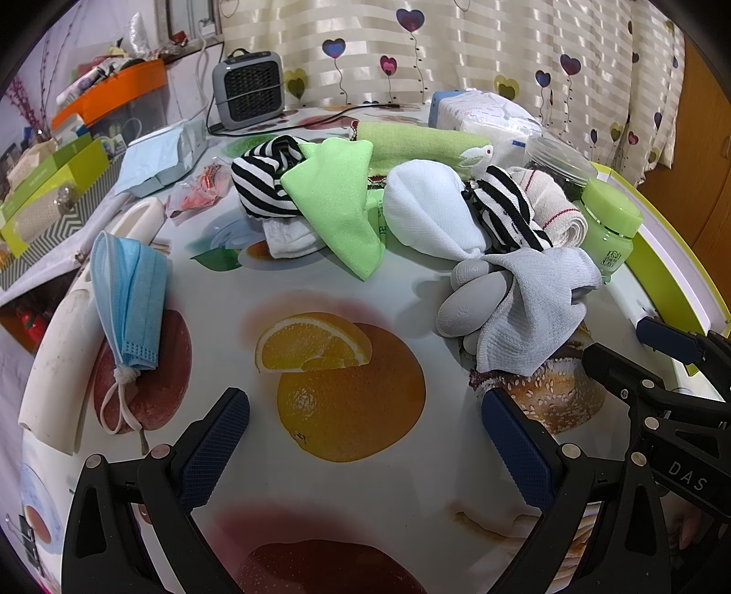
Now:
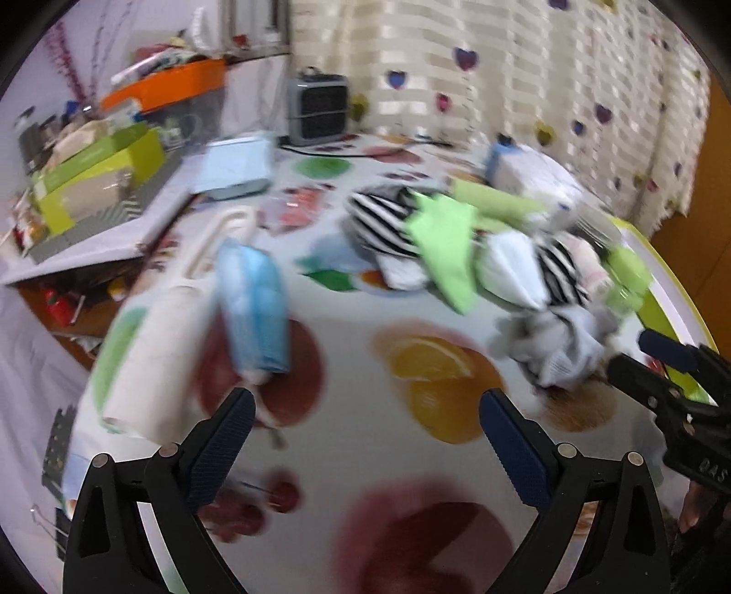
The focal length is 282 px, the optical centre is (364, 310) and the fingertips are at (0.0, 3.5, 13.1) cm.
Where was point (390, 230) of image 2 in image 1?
[267, 188]
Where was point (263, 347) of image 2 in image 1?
[126, 343]
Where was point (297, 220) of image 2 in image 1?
[197, 202]
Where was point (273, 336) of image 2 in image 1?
[137, 331]
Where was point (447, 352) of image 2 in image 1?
[336, 332]
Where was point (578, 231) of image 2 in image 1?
[537, 166]
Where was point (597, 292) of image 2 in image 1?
[565, 234]
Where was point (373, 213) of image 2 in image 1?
[247, 174]
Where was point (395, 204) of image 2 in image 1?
[275, 158]
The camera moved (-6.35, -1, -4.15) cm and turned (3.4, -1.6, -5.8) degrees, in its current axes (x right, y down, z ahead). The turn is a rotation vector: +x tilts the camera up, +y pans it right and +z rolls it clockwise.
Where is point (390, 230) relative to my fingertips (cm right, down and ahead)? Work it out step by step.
Match in image 1: (267, 188)
Lens distortion: too large to triangulate
Estimated depth ≈ 18.6 cm
Right of the camera ≈ 1.8 cm
Down from the camera ≈ -5.5 cm
From the fingertips = (right, down, depth) − fingertips = (1.8, -5.5, 18.6) − (0.0, 3.5, 13.1) = (1.8, -9.0, 5.5) cm
Would closing now pinch that exact spot? no
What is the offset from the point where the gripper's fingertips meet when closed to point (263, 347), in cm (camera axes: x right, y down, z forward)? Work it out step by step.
Match in image 1: (126, 343)
Lens distortion: too large to triangulate
Estimated depth ≈ 14.6 cm
Right of the camera ≈ -5.5 cm
Down from the camera ≈ 2.0 cm
From the fingertips = (right, down, depth) − fingertips = (-5.5, 2.0, 14.6) − (0.0, 3.5, 13.1) = (-5.5, -1.5, 1.5) cm
Would closing now pinch that exact spot? no
